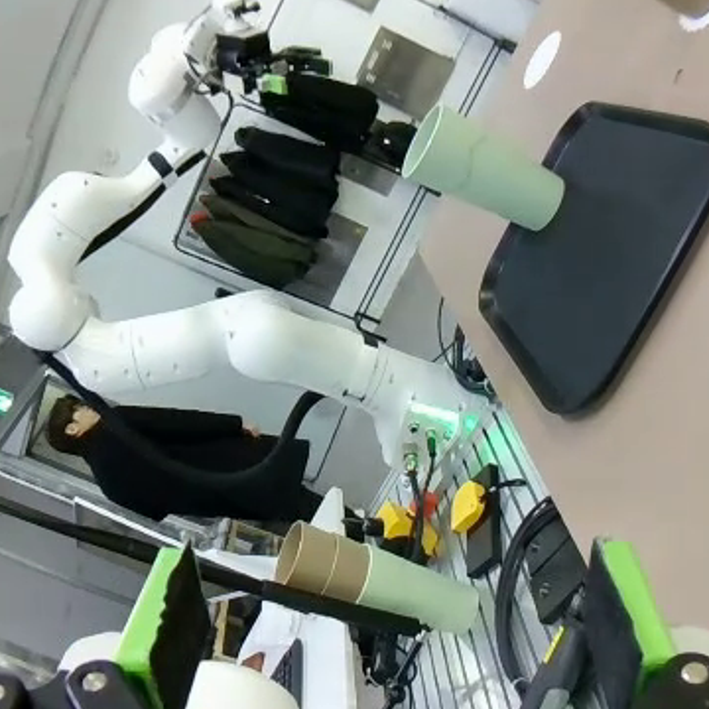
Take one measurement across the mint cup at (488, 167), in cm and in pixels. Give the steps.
Real size ≈ 7.2 cm
Edges: (471, 203), (502, 141)
Apparent size = √((502 - 471)² + (203 - 141)²) = 69 px
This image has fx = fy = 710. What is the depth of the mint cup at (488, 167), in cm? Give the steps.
Depth = focal length × real size / apparent size = 710 × 7.2 / 69 = 74.1 cm
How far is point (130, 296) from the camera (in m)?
4.501
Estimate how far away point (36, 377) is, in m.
4.705
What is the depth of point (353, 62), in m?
4.085
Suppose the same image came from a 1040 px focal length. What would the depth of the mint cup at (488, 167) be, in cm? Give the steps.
Depth = focal length × real size / apparent size = 1040 × 7.2 / 69 = 108.5 cm
